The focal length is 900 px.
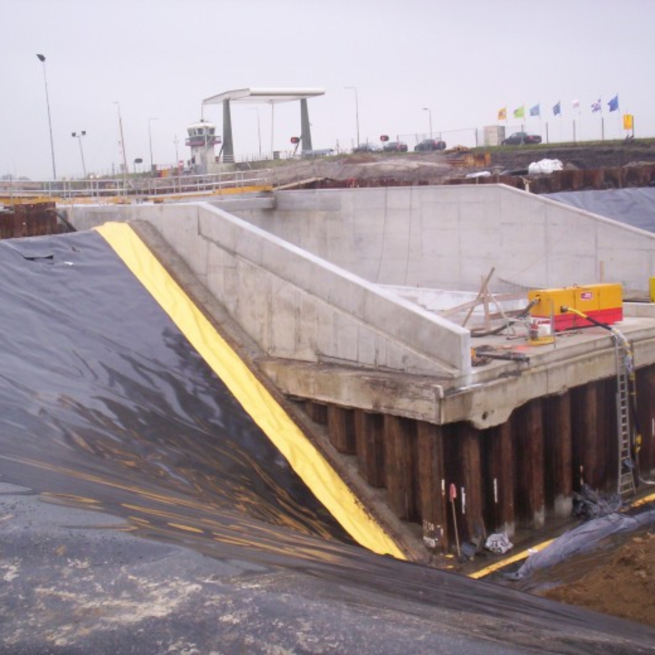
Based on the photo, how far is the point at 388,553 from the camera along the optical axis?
36.3 feet

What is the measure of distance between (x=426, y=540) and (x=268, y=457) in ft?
7.64

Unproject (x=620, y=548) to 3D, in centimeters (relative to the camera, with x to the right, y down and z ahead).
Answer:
(349, 263, 1072)

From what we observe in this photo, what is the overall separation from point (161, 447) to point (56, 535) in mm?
5541

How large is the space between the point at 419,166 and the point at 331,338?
30.0 m

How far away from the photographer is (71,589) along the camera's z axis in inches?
183

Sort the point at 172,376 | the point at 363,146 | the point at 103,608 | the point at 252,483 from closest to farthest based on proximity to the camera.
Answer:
the point at 103,608 < the point at 252,483 < the point at 172,376 < the point at 363,146

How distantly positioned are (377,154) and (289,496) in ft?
148

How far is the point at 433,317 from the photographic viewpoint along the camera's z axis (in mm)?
11758

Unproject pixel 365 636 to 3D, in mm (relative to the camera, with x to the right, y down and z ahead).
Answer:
(180, 1455, 4238)

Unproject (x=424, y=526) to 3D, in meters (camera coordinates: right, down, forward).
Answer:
(1.22, 2.49, 11.31)

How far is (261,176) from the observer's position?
39125 mm

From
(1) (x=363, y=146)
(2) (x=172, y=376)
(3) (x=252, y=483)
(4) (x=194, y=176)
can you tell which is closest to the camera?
(3) (x=252, y=483)

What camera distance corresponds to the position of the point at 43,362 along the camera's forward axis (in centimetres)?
1228

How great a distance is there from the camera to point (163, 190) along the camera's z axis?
3953cm

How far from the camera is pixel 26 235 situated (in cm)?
1994

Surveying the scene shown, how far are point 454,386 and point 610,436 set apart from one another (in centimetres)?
380

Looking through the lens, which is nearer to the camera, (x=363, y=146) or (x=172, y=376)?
(x=172, y=376)

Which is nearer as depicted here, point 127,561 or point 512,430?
point 127,561

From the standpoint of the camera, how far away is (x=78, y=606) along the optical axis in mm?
4457

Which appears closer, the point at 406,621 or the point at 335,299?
the point at 406,621

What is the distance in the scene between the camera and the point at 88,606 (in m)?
4.46

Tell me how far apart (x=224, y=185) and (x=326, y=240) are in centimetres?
1832
